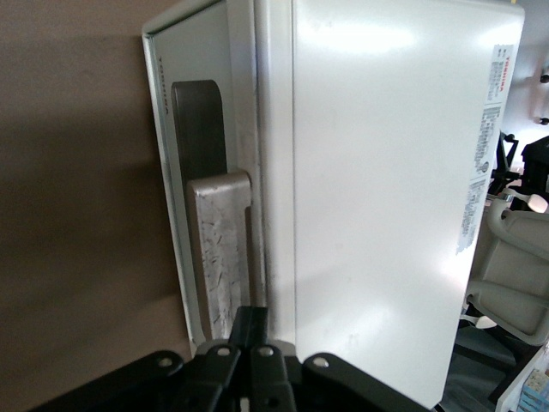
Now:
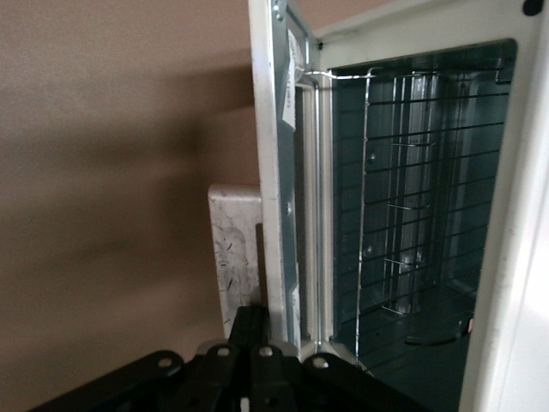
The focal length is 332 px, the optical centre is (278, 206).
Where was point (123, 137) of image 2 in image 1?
out of view
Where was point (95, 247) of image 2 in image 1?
out of view
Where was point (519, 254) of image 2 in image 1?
[279, 246]
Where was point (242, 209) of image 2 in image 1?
moved
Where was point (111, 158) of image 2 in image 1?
out of view
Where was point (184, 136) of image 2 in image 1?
[20, 128]
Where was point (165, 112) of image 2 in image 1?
out of view
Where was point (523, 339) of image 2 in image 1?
[307, 322]
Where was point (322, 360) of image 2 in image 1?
on the gripper
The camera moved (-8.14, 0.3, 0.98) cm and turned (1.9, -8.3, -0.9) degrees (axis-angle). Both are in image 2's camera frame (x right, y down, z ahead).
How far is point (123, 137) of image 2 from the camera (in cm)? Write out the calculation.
Match in image 1: out of view, so can't triangulate
Estimated depth ≈ 24.7 cm
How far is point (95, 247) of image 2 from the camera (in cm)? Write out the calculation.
Match in image 1: out of view, so can't triangulate
Estimated depth ≈ 25.8 cm
